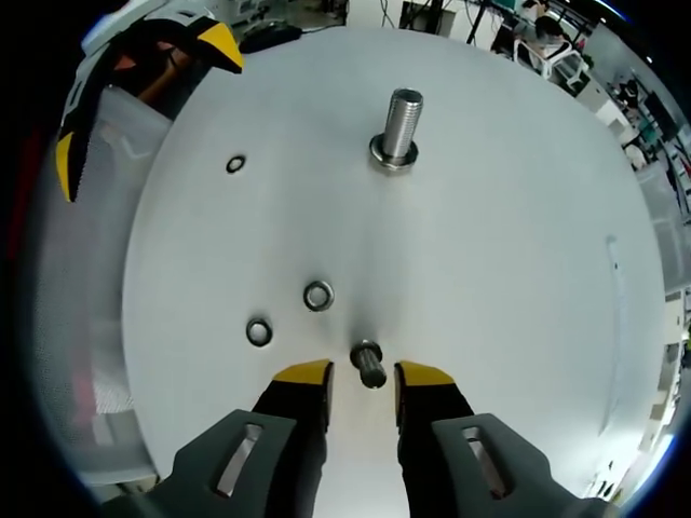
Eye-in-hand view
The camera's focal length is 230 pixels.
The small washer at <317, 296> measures 19 mm across.
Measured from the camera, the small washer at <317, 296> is 141 mm away.
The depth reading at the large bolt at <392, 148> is 139 mm.
